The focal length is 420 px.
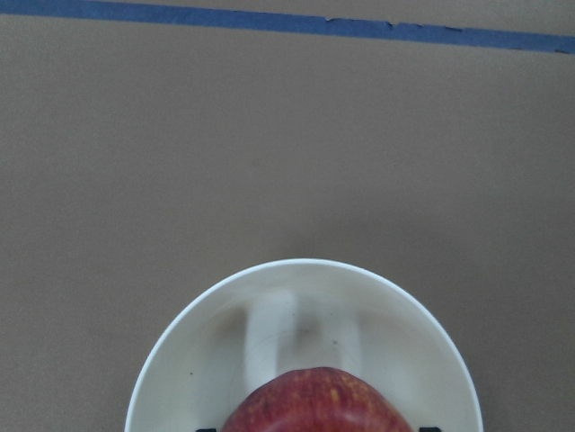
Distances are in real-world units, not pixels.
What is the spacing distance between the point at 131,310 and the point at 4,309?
5.6cm

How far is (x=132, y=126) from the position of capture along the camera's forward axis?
19.6cm

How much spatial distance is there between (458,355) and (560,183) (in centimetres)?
10.6

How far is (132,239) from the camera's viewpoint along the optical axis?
0.190 meters

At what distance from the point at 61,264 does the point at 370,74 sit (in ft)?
0.557

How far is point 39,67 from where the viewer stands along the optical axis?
0.198 metres

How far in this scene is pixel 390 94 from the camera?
20.4 cm

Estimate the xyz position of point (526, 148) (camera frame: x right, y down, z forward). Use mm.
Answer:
(117, -34, 203)

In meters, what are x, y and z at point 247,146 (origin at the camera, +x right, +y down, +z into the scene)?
(-0.019, -0.034, 0.197)

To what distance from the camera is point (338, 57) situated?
0.672 ft

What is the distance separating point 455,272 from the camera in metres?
0.194

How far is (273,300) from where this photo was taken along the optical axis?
0.577 feet

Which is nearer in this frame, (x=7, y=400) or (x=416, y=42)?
(x=7, y=400)

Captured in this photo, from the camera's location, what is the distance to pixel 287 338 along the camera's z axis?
0.178m

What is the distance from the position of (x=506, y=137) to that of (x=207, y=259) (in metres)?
0.156

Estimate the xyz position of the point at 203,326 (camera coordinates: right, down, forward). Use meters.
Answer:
(-0.033, 0.043, 0.164)

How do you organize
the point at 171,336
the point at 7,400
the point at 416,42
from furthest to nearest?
the point at 416,42, the point at 7,400, the point at 171,336

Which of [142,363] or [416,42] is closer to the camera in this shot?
[142,363]

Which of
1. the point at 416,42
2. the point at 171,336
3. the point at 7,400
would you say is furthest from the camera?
the point at 416,42

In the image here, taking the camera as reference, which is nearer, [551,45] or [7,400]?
[7,400]

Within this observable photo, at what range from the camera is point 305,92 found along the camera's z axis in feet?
0.662

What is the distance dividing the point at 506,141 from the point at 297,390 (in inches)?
6.06

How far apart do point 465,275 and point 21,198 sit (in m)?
0.208
